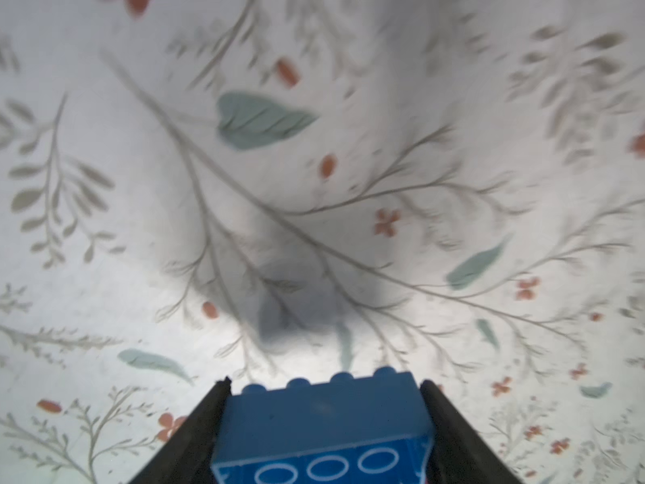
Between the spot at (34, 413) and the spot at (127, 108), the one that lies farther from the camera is the spot at (34, 413).
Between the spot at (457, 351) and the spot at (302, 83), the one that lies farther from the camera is the spot at (457, 351).
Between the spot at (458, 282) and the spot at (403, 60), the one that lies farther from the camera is the spot at (458, 282).
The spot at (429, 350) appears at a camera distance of 5.5in.
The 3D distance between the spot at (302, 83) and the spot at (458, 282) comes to 4.1in.
